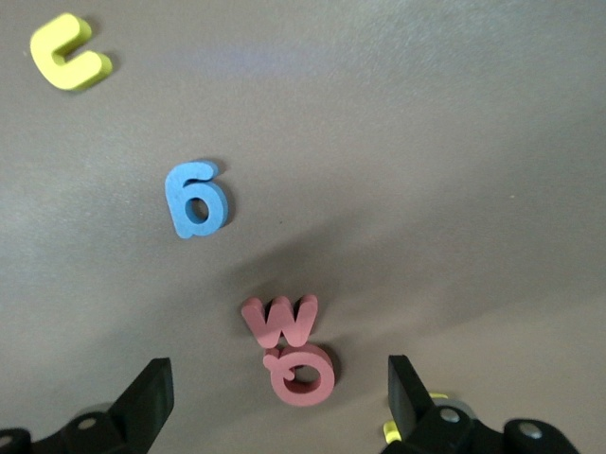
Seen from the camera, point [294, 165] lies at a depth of 0.16m.
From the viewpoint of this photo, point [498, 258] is 0.17m away.
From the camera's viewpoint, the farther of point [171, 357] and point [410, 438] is point [171, 357].
